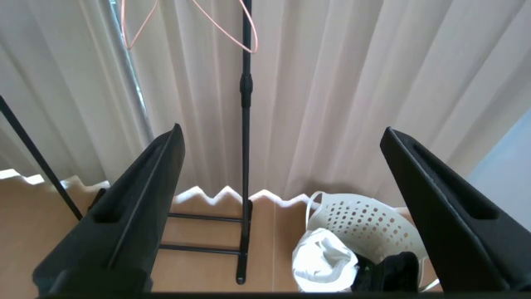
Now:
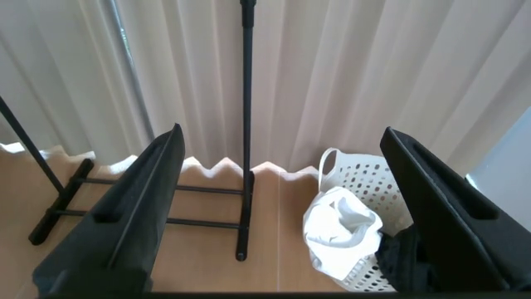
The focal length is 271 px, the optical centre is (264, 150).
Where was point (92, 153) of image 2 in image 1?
[106, 182]
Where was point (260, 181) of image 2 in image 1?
[258, 209]
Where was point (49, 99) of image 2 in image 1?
[71, 141]
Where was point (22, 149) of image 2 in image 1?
[42, 180]
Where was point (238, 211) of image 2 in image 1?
[238, 238]
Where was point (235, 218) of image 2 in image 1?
[235, 244]
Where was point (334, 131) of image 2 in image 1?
[323, 168]
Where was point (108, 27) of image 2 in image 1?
[127, 90]
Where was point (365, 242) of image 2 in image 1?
[342, 276]
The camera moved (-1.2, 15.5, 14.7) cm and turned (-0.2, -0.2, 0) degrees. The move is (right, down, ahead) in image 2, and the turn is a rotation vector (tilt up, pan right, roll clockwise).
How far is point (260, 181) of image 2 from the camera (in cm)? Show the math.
Match in image 1: (258, 209)
Lens distortion: small
With the camera's turn undone = (258, 209) rotated by (0.2, 0.2, 0) degrees = (259, 208)
Disparity in y = 208 - 181 = 27 px
Pixels from centre = 208 - 150 = 58 px
Depth = (focal length * move down - pixels from centre * move ahead) / disparity = (271 * 15.5 - 58 * 14.7) / 27 = (4200.5 - 852.6) / 27 = 3347.9 / 27 = 124.0 cm
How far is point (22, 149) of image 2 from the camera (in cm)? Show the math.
Match in image 1: (42, 180)
Lens distortion: small
With the camera's turn undone = (42, 180) rotated by (0.2, 0.2, 0) degrees = (44, 179)
Disparity in y = 179 - 149 = 30 px
Pixels from centre = 179 - 150 = 29 px
Depth = (focal length * move down - pixels from centre * move ahead) / disparity = (271 * 15.5 - 29 * 14.7) / 30 = (4200.5 - 426.3) / 30 = 3774.2 / 30 = 125.8 cm
